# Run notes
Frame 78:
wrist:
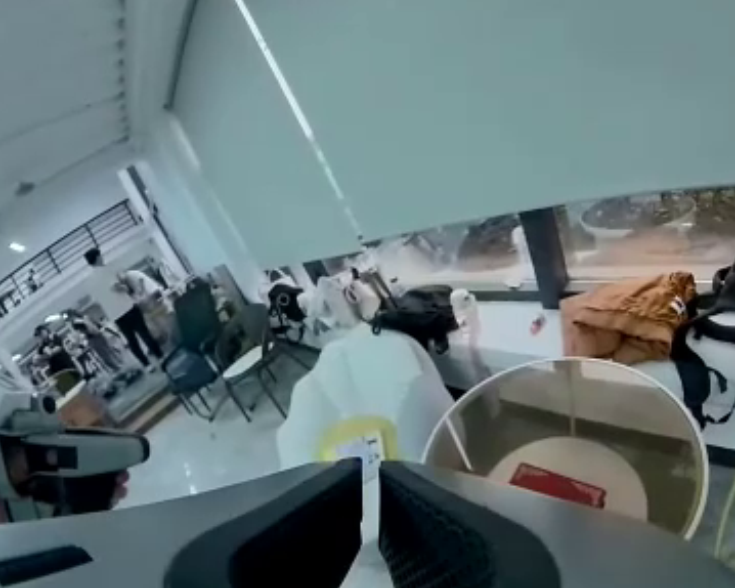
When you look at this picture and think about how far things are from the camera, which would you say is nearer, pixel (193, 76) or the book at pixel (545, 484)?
Looking at pixel (193, 76) and the book at pixel (545, 484), the camera sits closer to the book at pixel (545, 484).

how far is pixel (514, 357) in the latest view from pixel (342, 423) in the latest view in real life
The Euclidean distance from pixel (342, 423) in the latest view to pixel (514, 357) in the latest view measures 0.78 m.

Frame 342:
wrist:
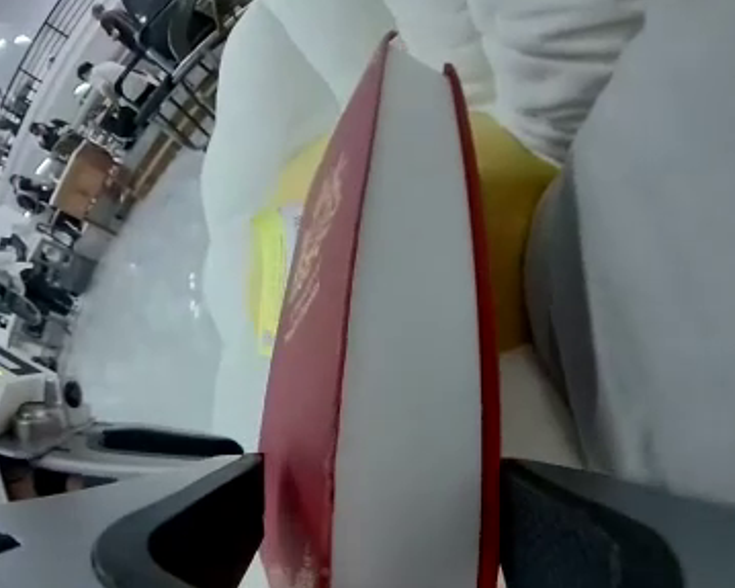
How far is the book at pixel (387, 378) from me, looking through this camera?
The camera is separated from the book at pixel (387, 378) by 0.07 m.

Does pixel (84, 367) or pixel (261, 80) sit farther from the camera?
Measured from the camera, the farther of pixel (84, 367) and pixel (261, 80) is pixel (84, 367).

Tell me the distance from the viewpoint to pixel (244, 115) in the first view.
Seen from the camera, pixel (244, 115) in the first view lies at a depth of 1.70 m.

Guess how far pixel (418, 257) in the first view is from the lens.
Pixel (418, 257) in the first view lies at roughly 1.82 m from the camera.

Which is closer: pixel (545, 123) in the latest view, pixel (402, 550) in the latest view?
In the comparison between pixel (545, 123) in the latest view and pixel (402, 550) in the latest view, the closer to the camera is pixel (402, 550) in the latest view.

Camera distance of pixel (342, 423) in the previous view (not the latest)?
The camera sees pixel (342, 423) in the previous view (not the latest) at a depth of 1.31 m.

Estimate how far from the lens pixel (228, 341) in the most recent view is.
The distance from the camera to pixel (228, 341) in the most recent view is 0.48 m.

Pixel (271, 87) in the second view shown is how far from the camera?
The distance between the lens and pixel (271, 87) in the second view shown is 0.42 m.

